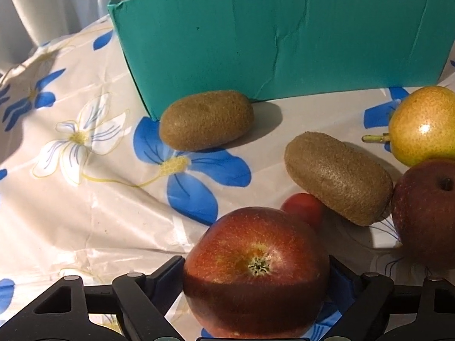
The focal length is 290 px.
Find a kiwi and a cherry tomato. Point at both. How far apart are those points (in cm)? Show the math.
Kiwi: at (339, 182), depth ≈ 14.6 cm
Cherry tomato: at (303, 207), depth ≈ 15.5 cm
Offset in the image plane ≈ 2.2 cm
Depth offset = 15.5 - 14.6 = 0.9 cm
Straight-line distance = √(offset in the image plane² + depth offset²) = √(2.2² + 0.9²) = 2.4 cm
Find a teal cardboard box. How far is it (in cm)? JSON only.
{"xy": [289, 43], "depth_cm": 18.2}
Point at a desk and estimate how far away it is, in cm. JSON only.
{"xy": [96, 206], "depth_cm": 18.4}
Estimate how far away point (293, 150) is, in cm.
16.2
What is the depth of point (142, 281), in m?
0.095
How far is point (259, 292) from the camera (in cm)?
10.0
